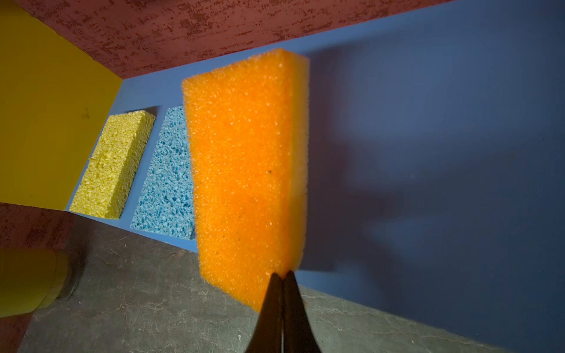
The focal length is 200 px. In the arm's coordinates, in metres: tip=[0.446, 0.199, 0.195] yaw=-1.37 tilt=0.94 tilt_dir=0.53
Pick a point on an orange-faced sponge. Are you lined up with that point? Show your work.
Orange-faced sponge: pixel (246, 102)
Where the gripper would land if lowered vertically: (300, 278)
Offset right in the picture ≈ 0.002 m
Offset up in the picture ≈ 0.073 m
Picture right, in the arm's axes = (cos(yaw), sin(yaw)) = (cos(-1.37), sin(-1.37)) = (0.199, -0.980)
Picture up, in the arm's axes = (-sin(yaw), cos(yaw)) = (0.980, 0.199)
Move = offset right × picture right + offset up × picture up = 0.002 × (0.199, -0.980) + 0.073 × (0.980, 0.199) = (0.072, 0.013) m
Target = tip + move = (0.446, 0.199) + (0.072, 0.013) = (0.518, 0.212) m
Length of the move = √(0.072² + 0.013²) = 0.073 m
Lined up (within 0.02 m)? 0.073 ≥ 0.02, so no
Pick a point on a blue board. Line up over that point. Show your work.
Blue board: pixel (436, 240)
Where the gripper would land if lowered vertically: (300, 278)
Offset right in the picture ≈ 0.077 m
Offset up in the picture ≈ 0.018 m
Picture right, in the arm's axes = (cos(yaw), sin(yaw)) = (cos(-1.37), sin(-1.37)) = (0.199, -0.980)
Picture up, in the arm's axes = (-sin(yaw), cos(yaw)) = (0.980, 0.199)
Move = offset right × picture right + offset up × picture up = 0.077 × (0.199, -0.980) + 0.018 × (0.980, 0.199) = (0.033, -0.072) m
Target = tip + move = (0.446, 0.199) + (0.033, -0.072) = (0.479, 0.127) m
Length of the move = √(0.033² + (-0.072)²) = 0.079 m
Lined up already (within 0.02 m)? 0.079 ≥ 0.02, so no
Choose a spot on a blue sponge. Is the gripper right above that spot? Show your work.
Blue sponge: pixel (163, 215)
Where the gripper would land if lowered vertically: (300, 278)
Offset right in the picture ≈ -0.114 m
Offset up in the picture ≈ 0.045 m
Picture right, in the arm's axes = (cos(yaw), sin(yaw)) = (cos(-1.37), sin(-1.37)) = (0.199, -0.980)
Picture up, in the arm's axes = (-sin(yaw), cos(yaw)) = (0.980, 0.199)
Move = offset right × picture right + offset up × picture up = -0.114 × (0.199, -0.980) + 0.045 × (0.980, 0.199) = (0.021, 0.121) m
Target = tip + move = (0.446, 0.199) + (0.021, 0.121) = (0.467, 0.320) m
Length of the move = √(0.021² + 0.121²) = 0.123 m
Lined up (within 0.02 m)? 0.123 ≥ 0.02, so no
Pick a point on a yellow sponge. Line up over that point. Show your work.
Yellow sponge: pixel (101, 196)
Where the gripper would land if lowered vertically: (300, 278)
Offset right in the picture ≈ -0.216 m
Offset up in the picture ≈ 0.072 m
Picture right, in the arm's axes = (cos(yaw), sin(yaw)) = (cos(-1.37), sin(-1.37)) = (0.199, -0.980)
Picture up, in the arm's axes = (-sin(yaw), cos(yaw)) = (0.980, 0.199)
Move = offset right × picture right + offset up × picture up = -0.216 × (0.199, -0.980) + 0.072 × (0.980, 0.199) = (0.028, 0.226) m
Target = tip + move = (0.446, 0.199) + (0.028, 0.226) = (0.474, 0.425) m
Length of the move = √(0.028² + 0.226²) = 0.228 m
Lined up already (within 0.02 m)? 0.228 ≥ 0.02, so no
